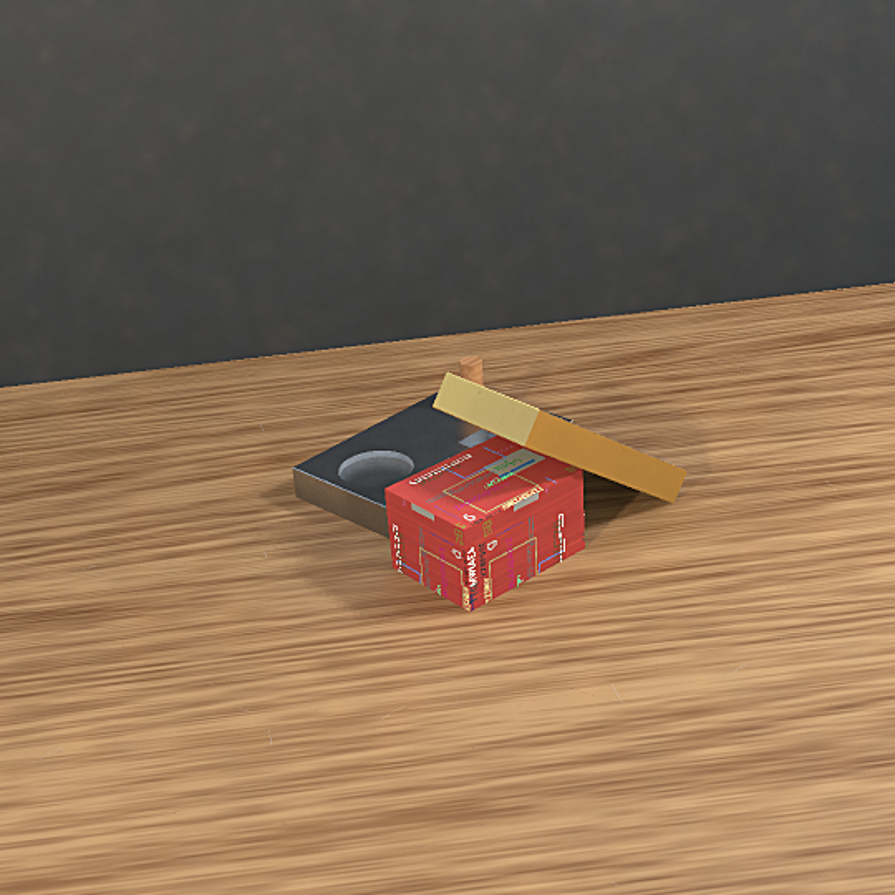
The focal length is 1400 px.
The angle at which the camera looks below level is 27 deg.
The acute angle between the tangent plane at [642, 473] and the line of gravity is 0 deg.
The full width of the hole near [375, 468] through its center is 4.8cm.
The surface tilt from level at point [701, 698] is 0 deg.
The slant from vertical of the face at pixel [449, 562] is 0 deg.
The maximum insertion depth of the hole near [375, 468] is 0.4cm.
